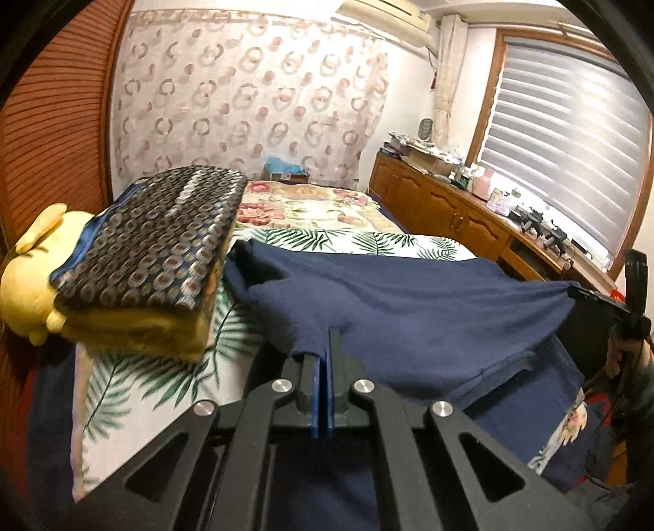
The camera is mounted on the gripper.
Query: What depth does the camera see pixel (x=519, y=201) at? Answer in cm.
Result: 135.1 cm.
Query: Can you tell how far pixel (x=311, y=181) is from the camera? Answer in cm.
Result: 210.3 cm.
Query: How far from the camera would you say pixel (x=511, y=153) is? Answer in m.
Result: 1.370 m.
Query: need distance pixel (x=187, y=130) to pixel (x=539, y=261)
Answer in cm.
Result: 250.6 cm.
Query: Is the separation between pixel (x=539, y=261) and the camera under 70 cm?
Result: No.
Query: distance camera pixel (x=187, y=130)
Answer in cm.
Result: 149.2 cm.
